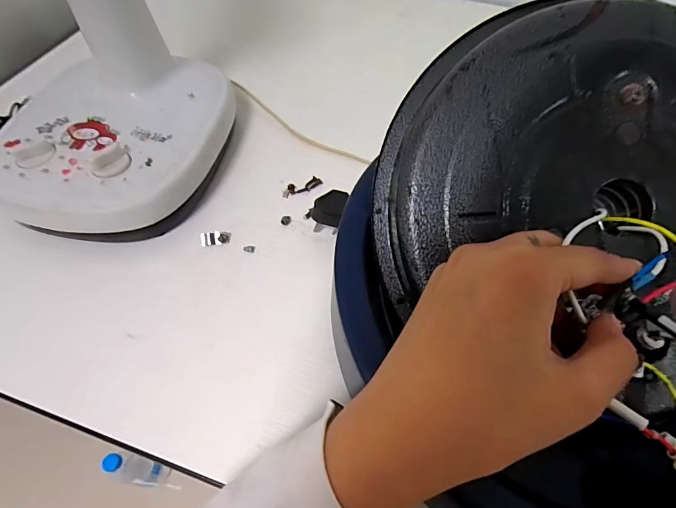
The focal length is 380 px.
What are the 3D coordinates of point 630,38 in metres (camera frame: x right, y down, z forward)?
(0.162, -0.119, 0.212)

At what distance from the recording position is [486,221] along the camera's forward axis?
0.695 ft

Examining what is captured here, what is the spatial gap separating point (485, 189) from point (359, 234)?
2.98 inches

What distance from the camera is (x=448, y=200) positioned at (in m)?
0.212

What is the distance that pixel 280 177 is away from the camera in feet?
1.216

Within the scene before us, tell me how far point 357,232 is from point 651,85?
0.592ft

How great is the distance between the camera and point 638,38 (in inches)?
8.33

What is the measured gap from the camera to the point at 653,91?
21.1cm

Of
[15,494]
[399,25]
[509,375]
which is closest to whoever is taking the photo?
[509,375]

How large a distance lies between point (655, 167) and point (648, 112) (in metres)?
0.030

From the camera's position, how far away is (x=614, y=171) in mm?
210

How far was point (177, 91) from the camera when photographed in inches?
14.20

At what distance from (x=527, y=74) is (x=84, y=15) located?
0.338 metres

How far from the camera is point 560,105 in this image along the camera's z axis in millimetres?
212

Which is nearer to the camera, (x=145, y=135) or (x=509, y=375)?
(x=509, y=375)

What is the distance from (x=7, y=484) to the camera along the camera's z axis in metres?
1.095

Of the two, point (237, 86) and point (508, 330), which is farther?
point (237, 86)

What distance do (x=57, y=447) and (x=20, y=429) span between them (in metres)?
0.132

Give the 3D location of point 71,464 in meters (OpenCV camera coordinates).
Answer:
(-0.885, 0.700, 1.274)

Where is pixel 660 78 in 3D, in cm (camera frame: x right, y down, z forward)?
(17.7, -9.6, 21.0)

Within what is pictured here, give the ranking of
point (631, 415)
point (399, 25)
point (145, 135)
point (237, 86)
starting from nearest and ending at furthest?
1. point (631, 415)
2. point (145, 135)
3. point (237, 86)
4. point (399, 25)

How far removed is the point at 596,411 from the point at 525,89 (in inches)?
6.60

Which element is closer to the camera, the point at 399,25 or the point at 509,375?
the point at 509,375
